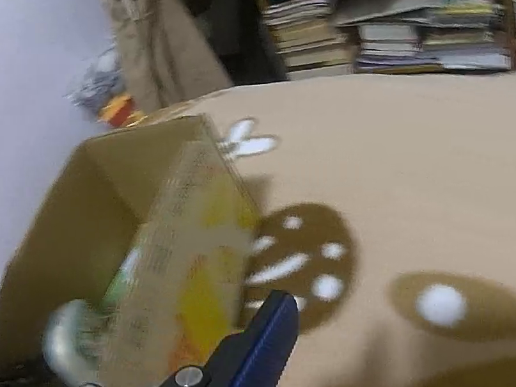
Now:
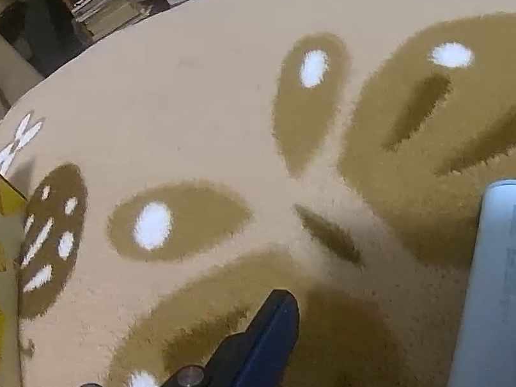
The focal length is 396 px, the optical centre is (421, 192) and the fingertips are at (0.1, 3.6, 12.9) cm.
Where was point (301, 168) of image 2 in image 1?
out of view
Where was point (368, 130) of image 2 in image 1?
out of view
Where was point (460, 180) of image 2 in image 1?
out of view
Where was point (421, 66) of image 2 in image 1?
out of view
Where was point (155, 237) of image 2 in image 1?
[443, 316]
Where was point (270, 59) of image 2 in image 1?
out of view
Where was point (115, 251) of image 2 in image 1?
[394, 314]
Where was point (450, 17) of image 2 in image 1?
out of view
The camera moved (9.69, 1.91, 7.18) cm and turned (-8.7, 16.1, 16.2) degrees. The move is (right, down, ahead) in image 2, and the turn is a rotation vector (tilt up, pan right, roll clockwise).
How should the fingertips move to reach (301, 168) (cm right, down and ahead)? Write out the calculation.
Same point in image 1: out of view, so can't triangulate
Estimated depth ≈ 17.5 cm
Right of the camera ≈ -5.5 cm
Down from the camera ≈ -1.1 cm
From the fingertips = (right, down, depth) - fingertips = (-5.5, -1.1, 17.5) - (0.1, 3.6, 12.9) = (-5.6, -4.7, 4.6) cm
Would the fingertips close on that exact spot? no
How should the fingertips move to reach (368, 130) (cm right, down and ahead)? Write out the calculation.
Same point in image 1: out of view, so can't triangulate
Estimated depth ≈ 18.2 cm
Right of the camera = (x - centre x) × depth / focal length = (368 - 421) × 18.2 / 396 = -2.4 cm
Down from the camera = (y - centre y) × depth / focal length = (130 - 192) × 18.2 / 396 = -2.8 cm
From the fingertips = (right, down, depth) - fingertips = (-2.4, -2.8, 18.2) - (0.1, 3.6, 12.9) = (-2.5, -6.4, 5.3) cm
Would the fingertips close on that exact spot? no
